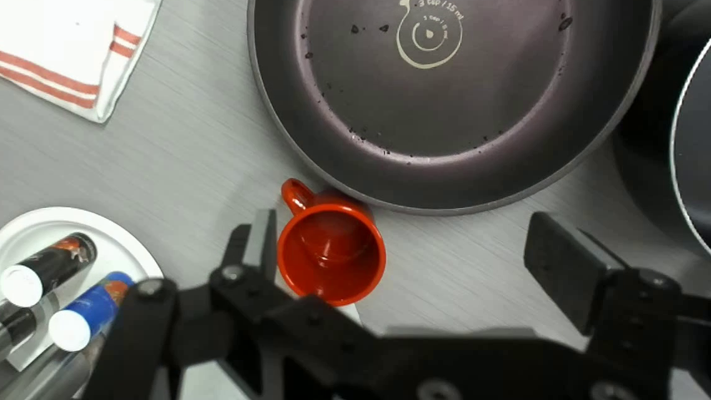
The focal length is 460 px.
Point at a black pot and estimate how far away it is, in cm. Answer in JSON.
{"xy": [691, 162], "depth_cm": 40.4}
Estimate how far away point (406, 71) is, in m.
0.414
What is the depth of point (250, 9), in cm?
36.3
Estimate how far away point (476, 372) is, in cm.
8.7
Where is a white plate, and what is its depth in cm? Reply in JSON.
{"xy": [117, 243], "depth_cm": 47.7}
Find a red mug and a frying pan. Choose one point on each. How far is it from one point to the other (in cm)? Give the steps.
Red mug: at (330, 256), depth ≈ 44.8 cm
Frying pan: at (457, 94), depth ≈ 41.5 cm
Offset in the image plane ≈ 19.0 cm
Depth offset = 44.8 - 41.5 = 3.3 cm
Distance = √(offset in the image plane² + depth offset²) = √(19.0² + 3.3²) = 19.3 cm
